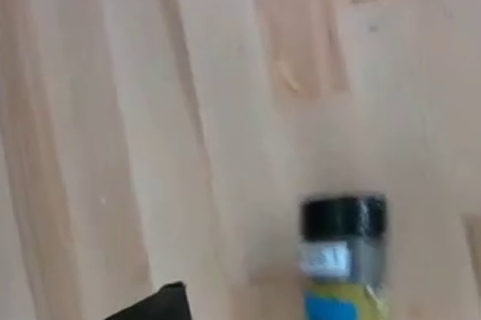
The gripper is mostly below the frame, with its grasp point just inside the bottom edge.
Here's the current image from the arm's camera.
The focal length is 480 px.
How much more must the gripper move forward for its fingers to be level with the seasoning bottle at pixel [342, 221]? Around 109 millimeters to go.
